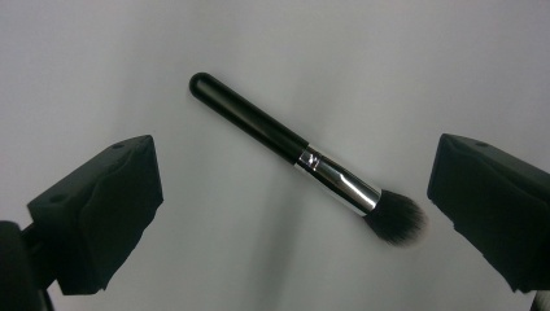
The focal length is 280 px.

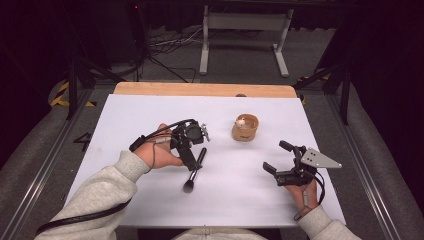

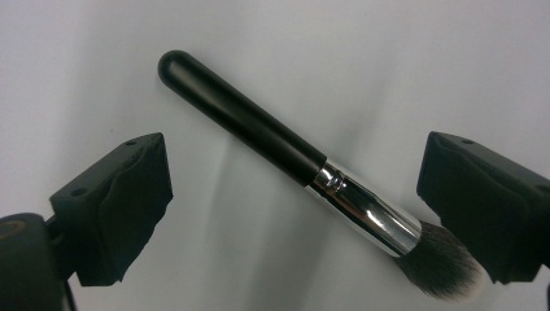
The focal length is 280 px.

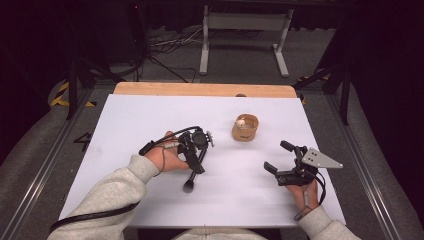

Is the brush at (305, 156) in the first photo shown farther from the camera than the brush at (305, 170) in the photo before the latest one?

Yes

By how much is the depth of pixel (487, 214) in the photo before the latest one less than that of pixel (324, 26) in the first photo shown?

10.6 cm

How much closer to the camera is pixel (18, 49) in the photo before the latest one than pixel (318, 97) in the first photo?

5.2 cm

